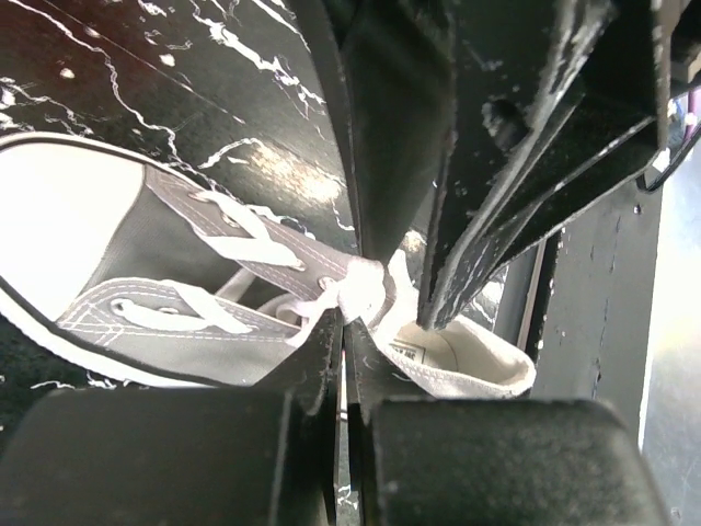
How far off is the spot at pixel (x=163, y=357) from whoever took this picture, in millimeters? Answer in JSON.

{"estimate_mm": 176}

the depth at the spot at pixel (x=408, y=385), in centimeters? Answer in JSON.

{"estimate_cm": 8.5}

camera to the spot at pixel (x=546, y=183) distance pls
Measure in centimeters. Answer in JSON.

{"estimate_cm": 10.3}

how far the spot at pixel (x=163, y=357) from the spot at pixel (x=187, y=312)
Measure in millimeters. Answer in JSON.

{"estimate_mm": 25}

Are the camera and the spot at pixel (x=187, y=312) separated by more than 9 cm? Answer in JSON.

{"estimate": true}

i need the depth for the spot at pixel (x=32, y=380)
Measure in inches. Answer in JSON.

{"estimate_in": 7.1}

